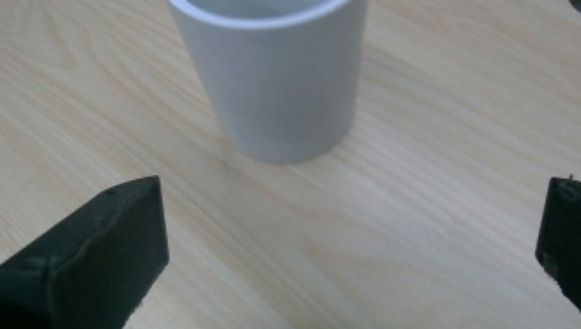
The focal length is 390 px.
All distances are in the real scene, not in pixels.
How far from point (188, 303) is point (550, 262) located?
0.499 ft

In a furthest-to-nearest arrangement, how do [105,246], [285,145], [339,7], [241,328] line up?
[285,145], [241,328], [339,7], [105,246]

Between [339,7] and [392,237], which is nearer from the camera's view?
[339,7]

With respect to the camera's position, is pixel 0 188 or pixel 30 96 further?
pixel 30 96

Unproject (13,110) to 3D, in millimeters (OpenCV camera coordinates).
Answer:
(-173, -34, 251)

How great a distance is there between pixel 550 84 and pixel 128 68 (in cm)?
27.3

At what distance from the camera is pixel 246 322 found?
6.90 inches

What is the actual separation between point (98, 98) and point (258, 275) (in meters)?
0.156

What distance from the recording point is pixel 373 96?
234 mm

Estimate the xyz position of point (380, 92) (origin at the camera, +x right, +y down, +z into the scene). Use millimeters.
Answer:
(56, -44, 235)

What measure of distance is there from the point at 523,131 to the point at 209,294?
0.193 metres

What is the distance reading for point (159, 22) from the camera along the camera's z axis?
283 mm

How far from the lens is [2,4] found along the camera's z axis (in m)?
0.306

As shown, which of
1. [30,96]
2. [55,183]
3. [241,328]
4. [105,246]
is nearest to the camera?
[105,246]

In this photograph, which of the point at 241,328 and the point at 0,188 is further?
the point at 0,188

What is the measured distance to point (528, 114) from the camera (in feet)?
0.717

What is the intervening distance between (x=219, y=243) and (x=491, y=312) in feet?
0.433

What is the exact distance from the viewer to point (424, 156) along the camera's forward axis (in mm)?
210

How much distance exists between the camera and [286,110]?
0.567 feet

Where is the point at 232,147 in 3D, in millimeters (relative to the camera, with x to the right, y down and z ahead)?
(-33, -10, 223)

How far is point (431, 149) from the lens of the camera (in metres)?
0.212

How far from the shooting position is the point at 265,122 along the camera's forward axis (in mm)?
182

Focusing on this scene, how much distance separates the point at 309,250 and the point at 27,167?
17.0cm
